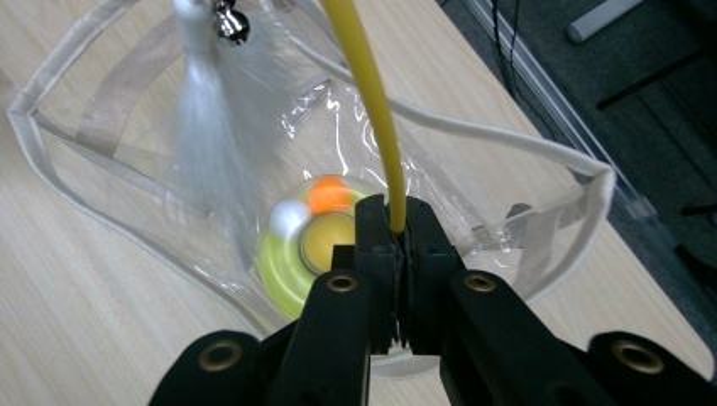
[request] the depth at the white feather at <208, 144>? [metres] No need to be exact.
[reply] 0.35 m.
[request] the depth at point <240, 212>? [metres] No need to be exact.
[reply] 0.35 m.
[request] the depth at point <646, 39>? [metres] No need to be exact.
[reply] 1.22 m.
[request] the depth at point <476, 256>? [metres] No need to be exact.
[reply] 0.38 m.
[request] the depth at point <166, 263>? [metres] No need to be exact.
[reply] 0.34 m.
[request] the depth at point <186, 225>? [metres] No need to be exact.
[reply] 0.35 m.
